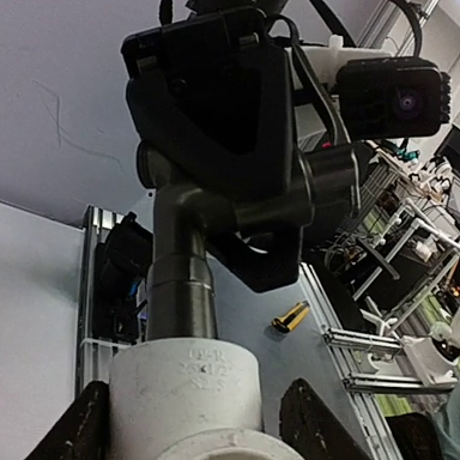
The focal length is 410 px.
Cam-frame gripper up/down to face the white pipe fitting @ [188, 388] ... up
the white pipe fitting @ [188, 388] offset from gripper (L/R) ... 0.3 cm left
